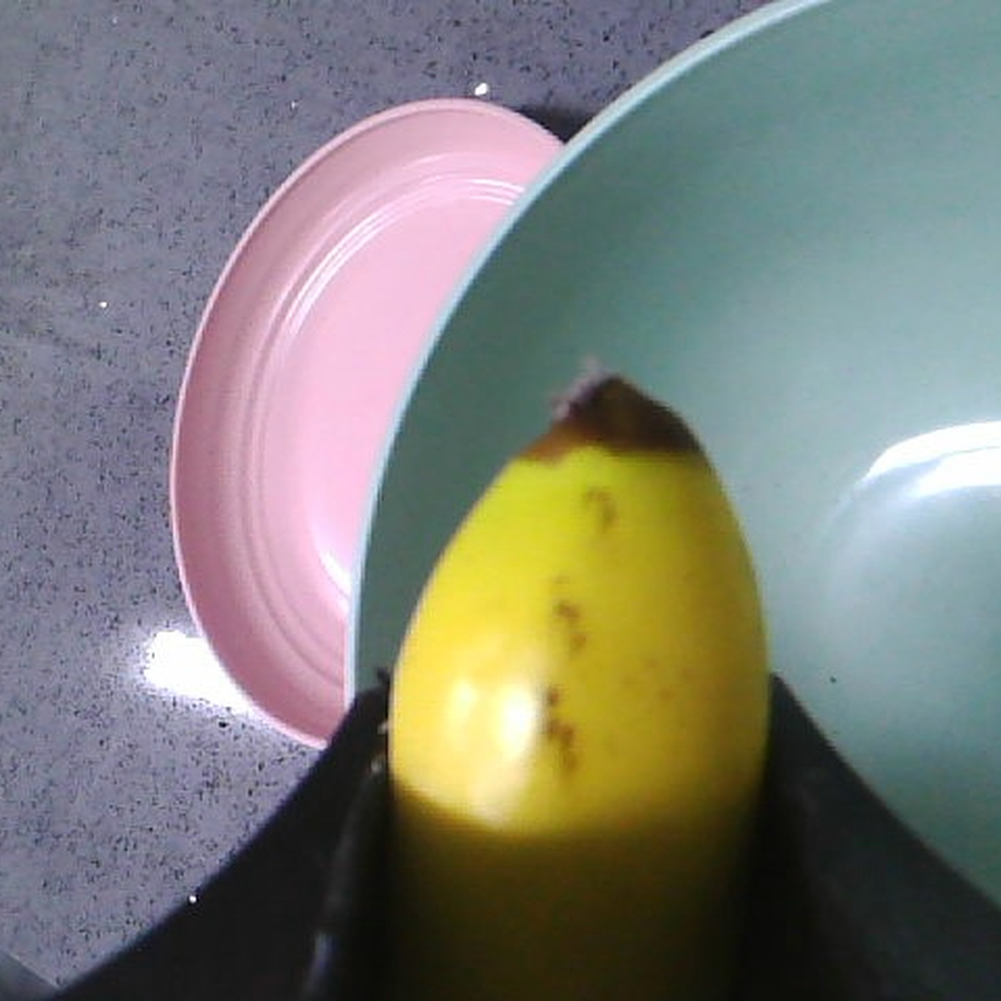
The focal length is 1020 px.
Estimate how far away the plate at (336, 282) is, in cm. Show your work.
Real span ~ 19.3 cm
Edge pixels: (218, 656), (430, 101)
Span in the image = sqrt((430 - 218)**2 + (656 - 101)**2) = 594 px
Distance from the camera = focal length * real span / span in the image = 1020 * 19.3 / 594 = 33.1 cm
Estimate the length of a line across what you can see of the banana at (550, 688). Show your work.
Real span ~ 3.3 cm
Edge pixels: (393, 688), (766, 688)
Span in the image = 766 - 393 = 373 px
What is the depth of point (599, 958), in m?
0.08
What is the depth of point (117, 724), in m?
0.42
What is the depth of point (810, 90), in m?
0.17
